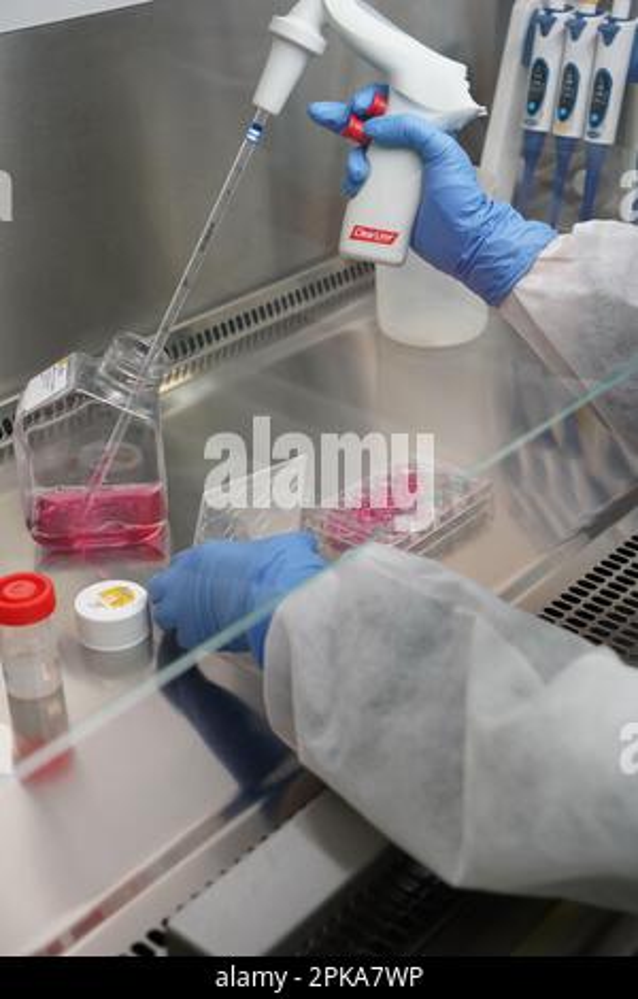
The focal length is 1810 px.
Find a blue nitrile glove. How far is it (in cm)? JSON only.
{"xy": [447, 202], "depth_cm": 117.6}
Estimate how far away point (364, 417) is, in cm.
125.2
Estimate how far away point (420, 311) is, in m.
1.330
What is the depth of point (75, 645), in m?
1.026
